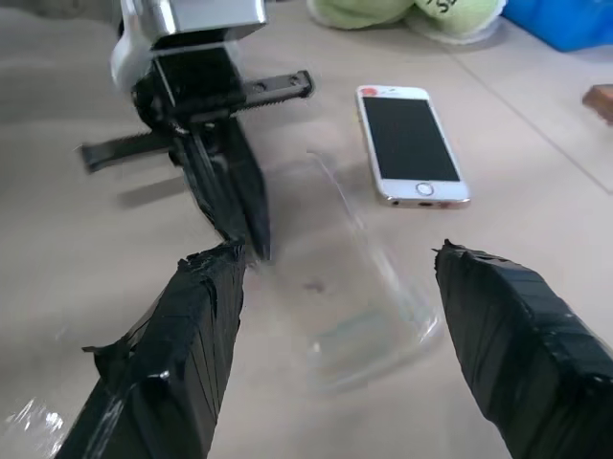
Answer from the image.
depth to the spot at (341, 236): 20.5 cm.
the spot at (585, 328) distance from lens: 6.0 cm.
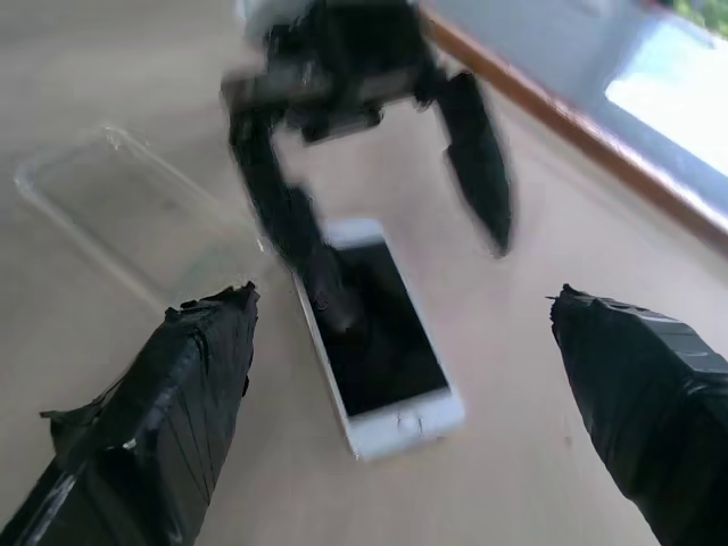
depth to the spot at (638, 495): 7.0 cm.
the spot at (57, 265) distance from lens: 20.1 cm.
